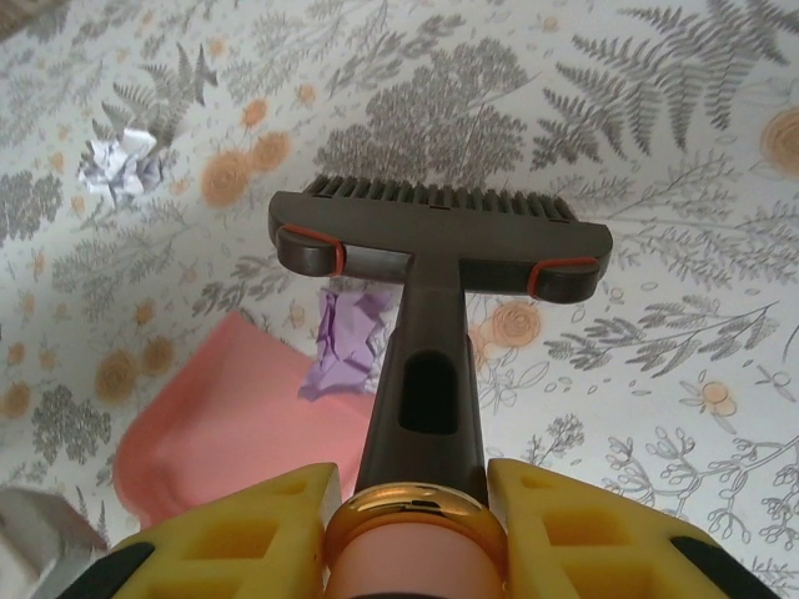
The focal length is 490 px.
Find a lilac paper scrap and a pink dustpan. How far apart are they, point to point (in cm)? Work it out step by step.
Lilac paper scrap: at (351, 315), depth ~ 31.4 cm
Pink dustpan: at (229, 424), depth ~ 32.6 cm
Gap in the image plane ~ 11.2 cm
Depth gap = 32.6 - 31.4 = 1.2 cm
Total distance = sqrt(gap in the image plane**2 + depth gap**2) = sqrt(11.2**2 + 1.2**2) = 11.3 cm
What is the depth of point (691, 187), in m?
0.262
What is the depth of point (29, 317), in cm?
41.1
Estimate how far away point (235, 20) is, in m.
0.399
